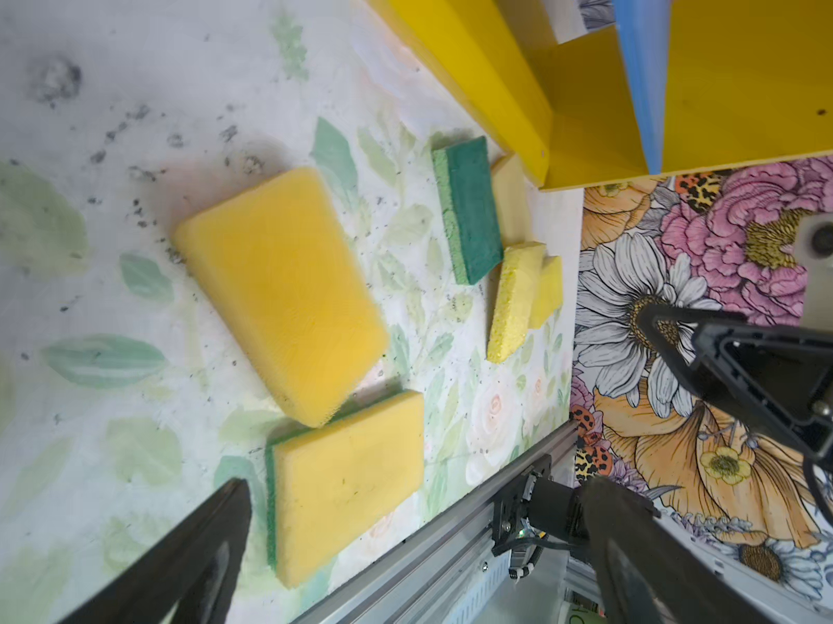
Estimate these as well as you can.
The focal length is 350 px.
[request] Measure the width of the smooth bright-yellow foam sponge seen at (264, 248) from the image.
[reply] 71 mm
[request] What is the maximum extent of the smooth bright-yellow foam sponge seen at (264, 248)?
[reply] 110 mm
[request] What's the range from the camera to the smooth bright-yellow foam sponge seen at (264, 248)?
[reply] 158 mm
